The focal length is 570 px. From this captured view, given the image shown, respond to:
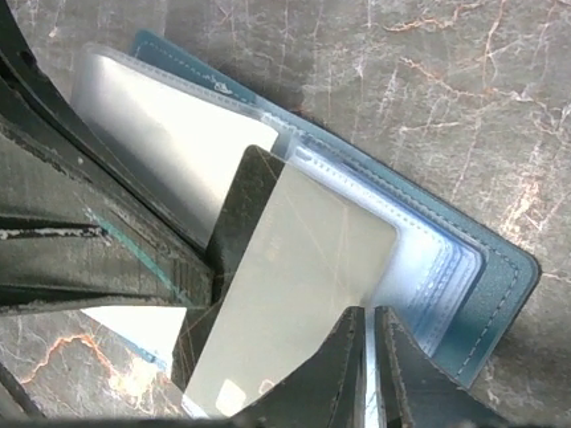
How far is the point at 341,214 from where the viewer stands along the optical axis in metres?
0.16

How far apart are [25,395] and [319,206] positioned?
20.8cm

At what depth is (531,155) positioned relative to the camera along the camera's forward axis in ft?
0.44

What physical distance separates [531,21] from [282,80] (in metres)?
0.08

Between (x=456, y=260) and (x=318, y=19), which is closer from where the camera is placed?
(x=456, y=260)

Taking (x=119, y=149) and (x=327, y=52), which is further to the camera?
(x=119, y=149)

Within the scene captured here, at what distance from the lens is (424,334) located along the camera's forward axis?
0.473 feet

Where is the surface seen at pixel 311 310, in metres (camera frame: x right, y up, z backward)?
(0.008, -0.028, -0.163)

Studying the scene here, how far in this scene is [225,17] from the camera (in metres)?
0.21

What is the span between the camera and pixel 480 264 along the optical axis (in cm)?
13.7

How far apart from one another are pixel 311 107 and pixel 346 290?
0.06m

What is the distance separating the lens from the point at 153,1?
238 millimetres

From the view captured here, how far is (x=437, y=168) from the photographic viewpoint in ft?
0.49

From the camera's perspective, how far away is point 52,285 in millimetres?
175

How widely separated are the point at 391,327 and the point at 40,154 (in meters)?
0.10

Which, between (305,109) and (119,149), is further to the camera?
(119,149)

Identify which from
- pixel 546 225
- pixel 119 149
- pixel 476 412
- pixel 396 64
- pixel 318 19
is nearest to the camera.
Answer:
pixel 476 412

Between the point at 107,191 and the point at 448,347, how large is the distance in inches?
3.96

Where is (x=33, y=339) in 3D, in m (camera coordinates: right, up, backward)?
(-0.116, -0.060, -0.285)

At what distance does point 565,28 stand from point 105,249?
13.5 cm

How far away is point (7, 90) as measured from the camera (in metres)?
0.16

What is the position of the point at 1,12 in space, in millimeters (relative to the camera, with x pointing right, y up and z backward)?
(-75, 54, -171)

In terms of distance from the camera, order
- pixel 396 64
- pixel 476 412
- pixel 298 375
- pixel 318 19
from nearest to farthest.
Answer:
pixel 476 412, pixel 298 375, pixel 396 64, pixel 318 19
